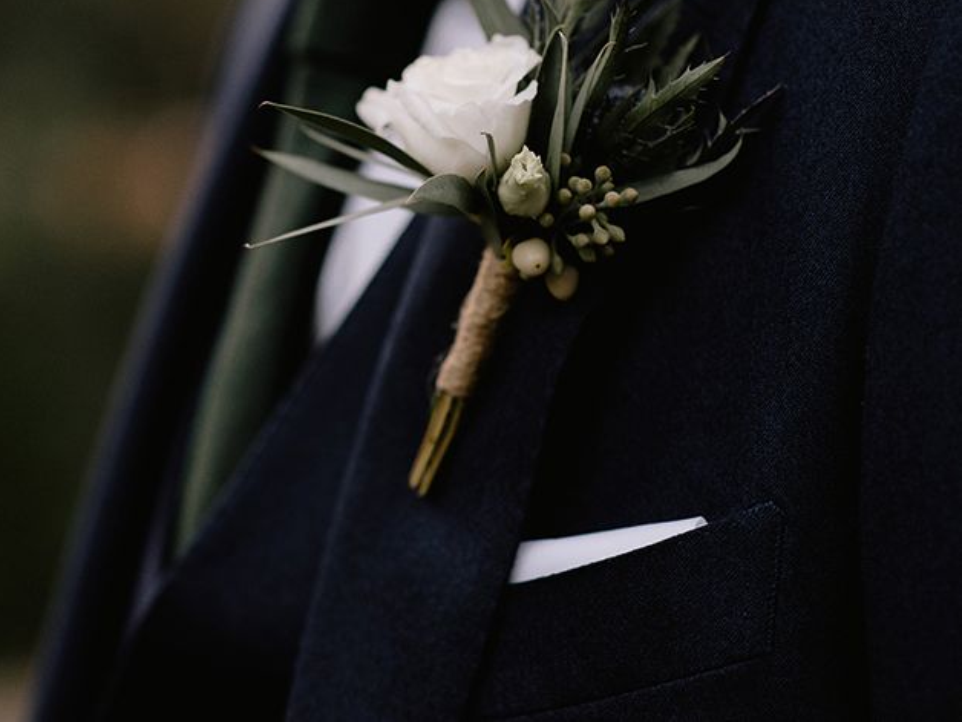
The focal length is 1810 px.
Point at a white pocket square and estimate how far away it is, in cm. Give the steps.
Pixel: (592, 548)
Opposite edges: (512, 566), (705, 520)
Size in pixels = sqrt((705 - 512)^2 + (566 - 520)^2) = 198 px
Real size: about 5.7 cm
Distance from the camera = focal length * real size / size in pixels = 1810 * 5.7 / 198 = 52.1 cm
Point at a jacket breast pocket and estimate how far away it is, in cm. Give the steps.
Pixel: (636, 618)
Opposite edges: (477, 682), (777, 560)
Size in pixels = sqrt((777 - 477)^2 + (682 - 560)^2) = 324 px
Real size: about 9.0 cm
Distance from the camera = focal length * real size / size in pixels = 1810 * 9.0 / 324 = 50.3 cm
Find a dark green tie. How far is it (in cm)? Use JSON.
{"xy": [319, 75], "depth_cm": 69.3}
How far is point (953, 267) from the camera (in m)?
0.455
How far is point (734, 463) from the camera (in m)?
0.497
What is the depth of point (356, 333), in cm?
59.8
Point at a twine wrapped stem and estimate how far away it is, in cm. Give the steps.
Pixel: (463, 361)
Opposite edges: (417, 492), (500, 256)
Size in pixels = sqrt((500 - 417)^2 + (492 - 256)^2) = 250 px
Real size: about 7.2 cm
Distance from the camera = focal length * real size / size in pixels = 1810 * 7.2 / 250 = 52.1 cm
